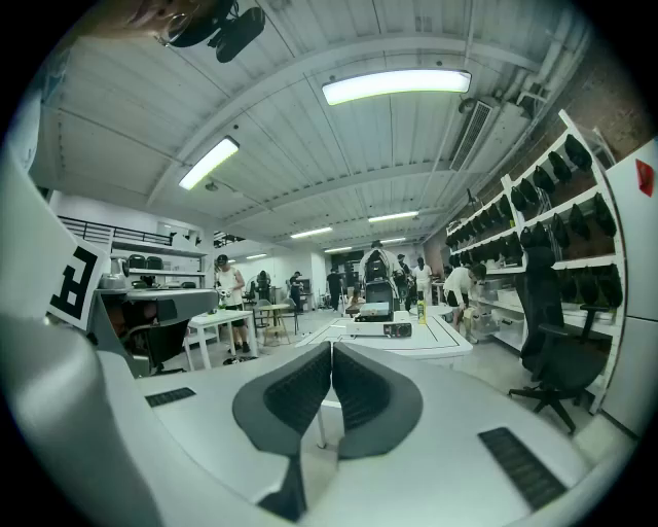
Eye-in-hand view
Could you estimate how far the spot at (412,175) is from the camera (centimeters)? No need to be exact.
234 cm

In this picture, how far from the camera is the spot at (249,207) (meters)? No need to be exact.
3.45 m

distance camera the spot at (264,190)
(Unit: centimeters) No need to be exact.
290 cm

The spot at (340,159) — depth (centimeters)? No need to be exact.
226 cm

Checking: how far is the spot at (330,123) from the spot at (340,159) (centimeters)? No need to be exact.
72 cm

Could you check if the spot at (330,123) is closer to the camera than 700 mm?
nope

